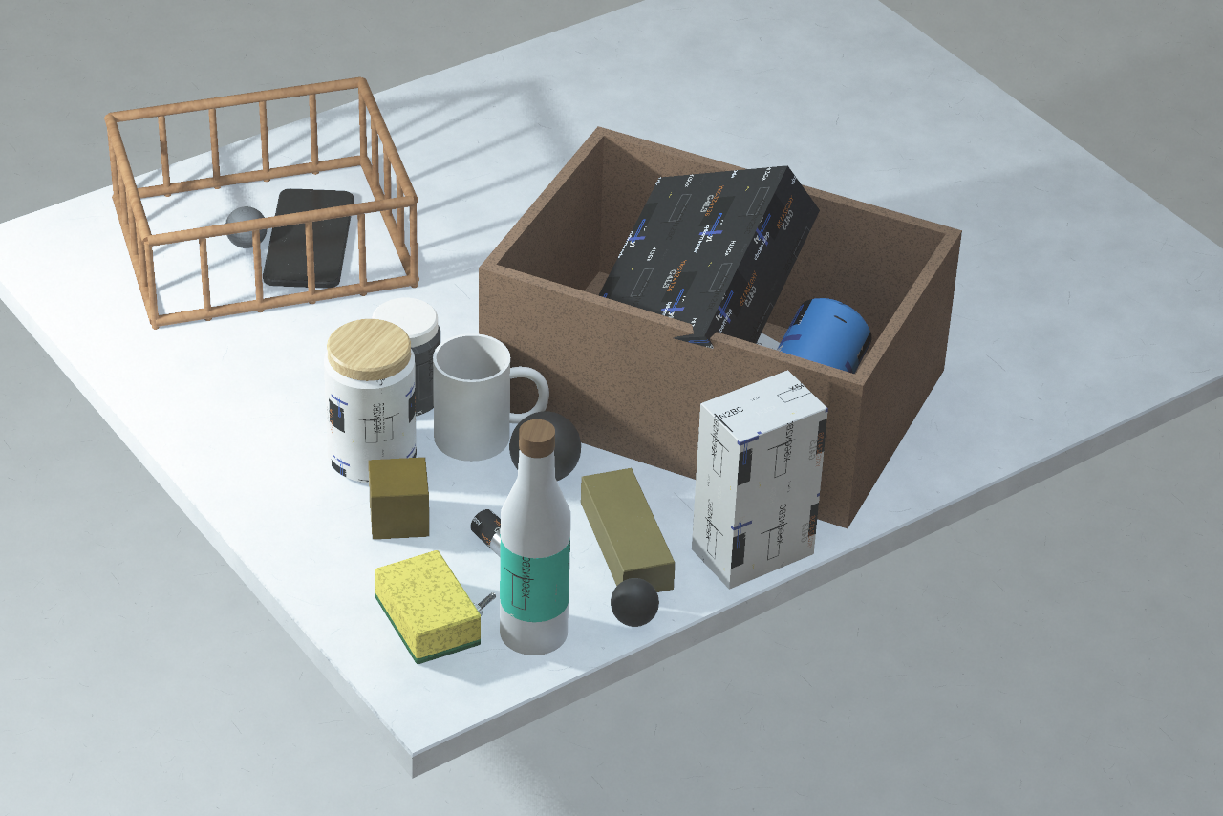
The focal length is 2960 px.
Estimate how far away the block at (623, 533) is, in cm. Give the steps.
Physical size ≈ 5.4 cm
Endpoints: (599, 544), (654, 520)
Size in the image = √((654 − 599)² + (544 − 520)²) = 60 px
Depth = focal length × physical size / size in the image = 2960 × 5.4 / 60 = 266.4 cm
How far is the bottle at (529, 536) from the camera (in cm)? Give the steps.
Physical size ≈ 5.8 cm
Endpoints: (501, 536), (570, 538)
Size in the image = √((570 − 501)² + (538 − 536)²) = 69 px
Depth = focal length × physical size / size in the image = 2960 × 5.8 / 69 = 248.8 cm
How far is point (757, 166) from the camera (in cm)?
316.2
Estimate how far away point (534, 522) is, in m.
2.487
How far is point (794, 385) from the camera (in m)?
2.603
